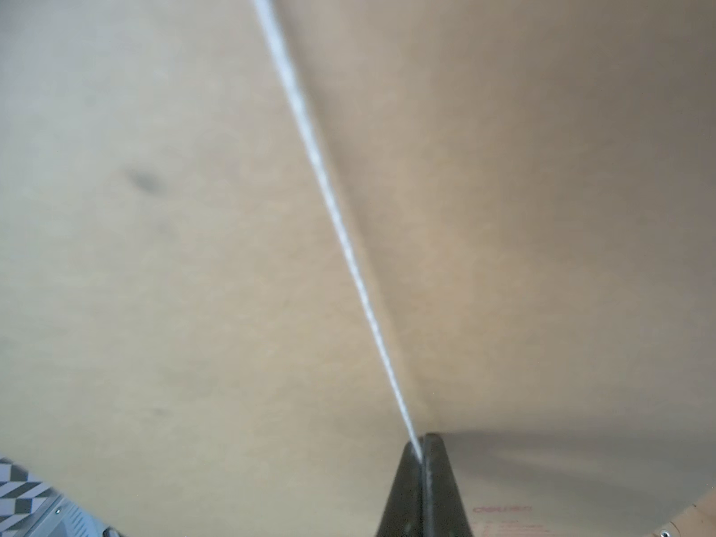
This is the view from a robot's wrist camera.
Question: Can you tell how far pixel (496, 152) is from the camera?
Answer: About 4.5 cm from the camera.

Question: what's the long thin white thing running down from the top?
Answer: it's a piece of white string or cord, pulled straight.

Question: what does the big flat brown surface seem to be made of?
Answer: it looks like cardboard.

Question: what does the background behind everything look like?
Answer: it's a plain tan-brown surface with a few faint smudges and some soft shadows.

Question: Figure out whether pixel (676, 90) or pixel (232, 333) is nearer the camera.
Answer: The closer one is pixel (676, 90).

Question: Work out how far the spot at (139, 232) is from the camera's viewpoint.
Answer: Depth: 5.9 cm.

